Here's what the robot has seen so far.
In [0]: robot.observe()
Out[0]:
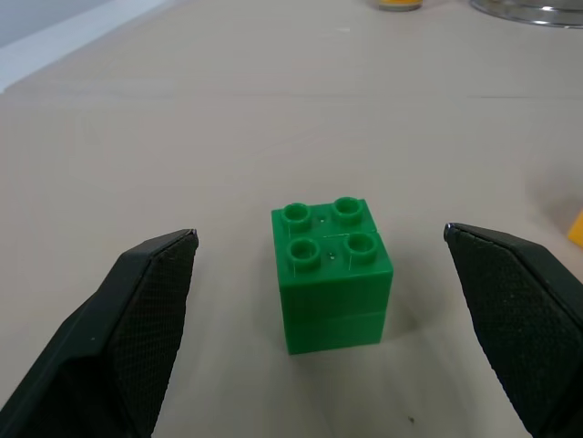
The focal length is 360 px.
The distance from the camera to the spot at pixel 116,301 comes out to 2.5 inches.
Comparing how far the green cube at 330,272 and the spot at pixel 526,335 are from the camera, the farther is the green cube at 330,272.
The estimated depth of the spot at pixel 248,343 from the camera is 4.8 inches.
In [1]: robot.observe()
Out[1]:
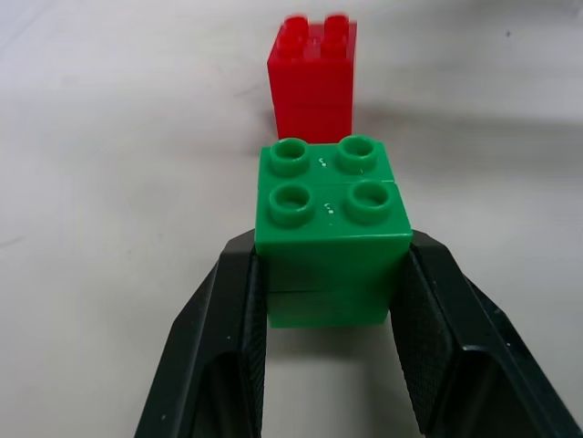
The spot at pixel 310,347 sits 3.6 inches from the camera.
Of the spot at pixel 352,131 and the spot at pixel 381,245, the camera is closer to the spot at pixel 381,245.
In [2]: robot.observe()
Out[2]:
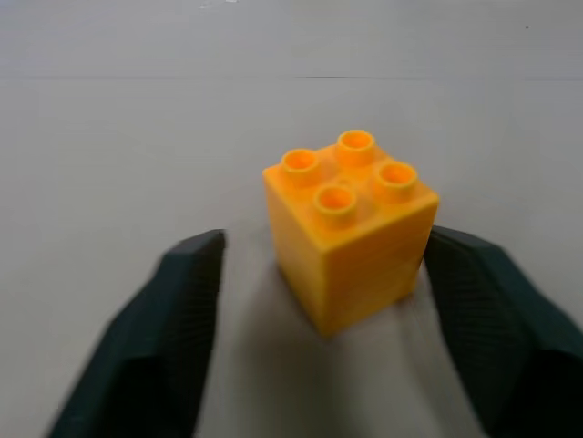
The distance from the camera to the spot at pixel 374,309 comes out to 3.9 inches.
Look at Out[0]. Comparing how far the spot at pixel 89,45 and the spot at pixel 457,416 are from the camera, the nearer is the spot at pixel 457,416.
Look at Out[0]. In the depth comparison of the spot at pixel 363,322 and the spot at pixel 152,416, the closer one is the spot at pixel 152,416.
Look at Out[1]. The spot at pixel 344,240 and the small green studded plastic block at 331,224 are 0.2 inches apart.
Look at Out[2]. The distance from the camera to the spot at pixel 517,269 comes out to 2.7 inches.
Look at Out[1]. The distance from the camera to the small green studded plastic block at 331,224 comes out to 3.0 inches.
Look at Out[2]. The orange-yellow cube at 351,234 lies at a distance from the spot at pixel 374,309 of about 1.3 inches.
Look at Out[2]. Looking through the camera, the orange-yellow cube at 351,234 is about 2.9 inches away.
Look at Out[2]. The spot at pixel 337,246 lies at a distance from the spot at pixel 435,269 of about 1.3 inches.
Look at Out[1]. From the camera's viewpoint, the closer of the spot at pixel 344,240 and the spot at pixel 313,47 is the spot at pixel 344,240.
